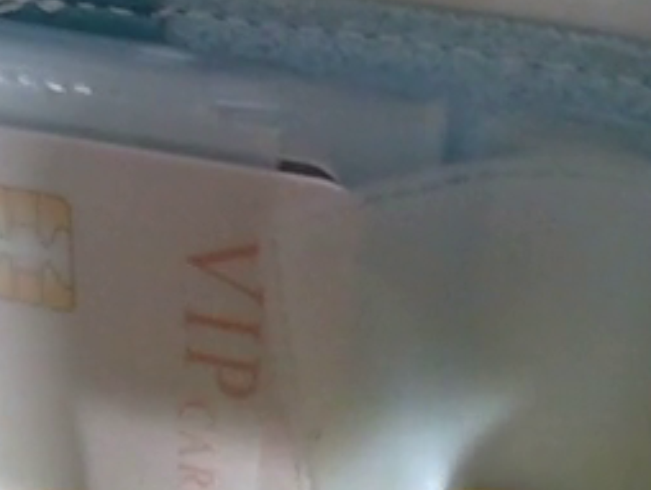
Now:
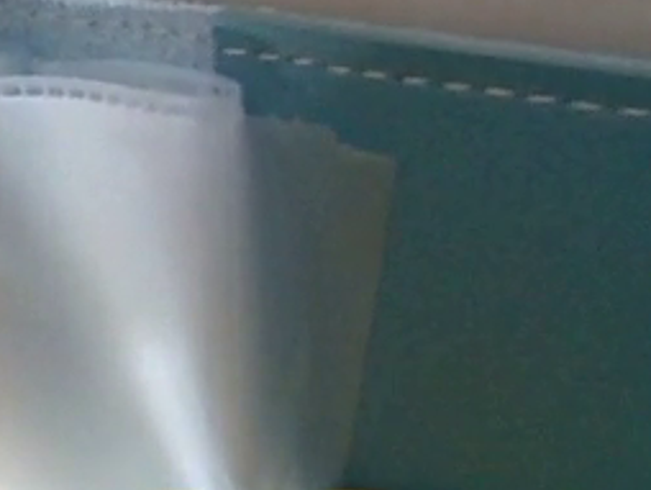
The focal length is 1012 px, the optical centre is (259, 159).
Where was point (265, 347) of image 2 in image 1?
out of view
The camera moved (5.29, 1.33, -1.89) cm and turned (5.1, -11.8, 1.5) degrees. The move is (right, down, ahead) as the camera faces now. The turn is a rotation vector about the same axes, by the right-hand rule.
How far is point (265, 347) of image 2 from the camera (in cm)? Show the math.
Match in image 1: out of view, so can't triangulate
Depth ≈ 8.5 cm
